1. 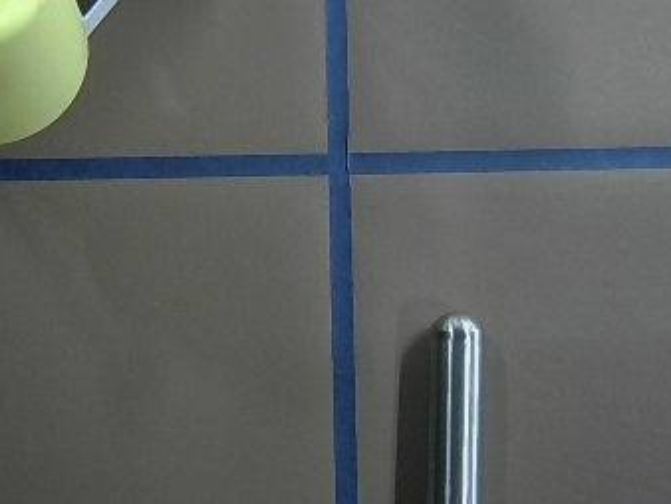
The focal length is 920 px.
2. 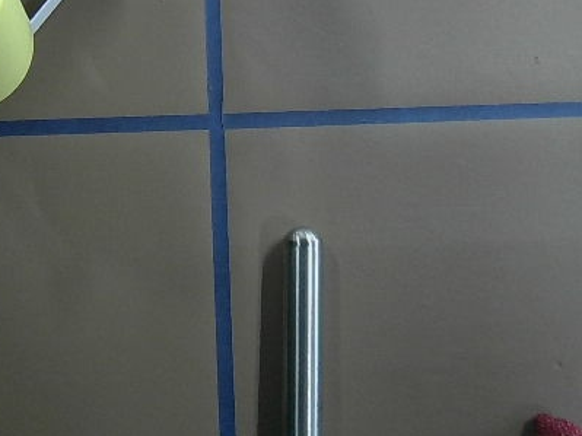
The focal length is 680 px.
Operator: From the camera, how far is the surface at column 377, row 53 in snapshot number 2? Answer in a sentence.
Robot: The picture puts the surface at column 377, row 53 in snapshot number 2 at a depth of 42.7 cm.
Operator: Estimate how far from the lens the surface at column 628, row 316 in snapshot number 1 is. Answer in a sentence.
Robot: From the lens, the surface at column 628, row 316 in snapshot number 1 is about 41.0 cm away.
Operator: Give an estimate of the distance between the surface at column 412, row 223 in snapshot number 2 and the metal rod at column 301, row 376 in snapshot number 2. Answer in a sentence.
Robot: Between the surface at column 412, row 223 in snapshot number 2 and the metal rod at column 301, row 376 in snapshot number 2, the distance is 11.5 cm.
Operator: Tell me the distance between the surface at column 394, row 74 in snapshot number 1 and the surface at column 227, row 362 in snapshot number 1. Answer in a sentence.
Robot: The surface at column 394, row 74 in snapshot number 1 and the surface at column 227, row 362 in snapshot number 1 are 14.8 cm apart.
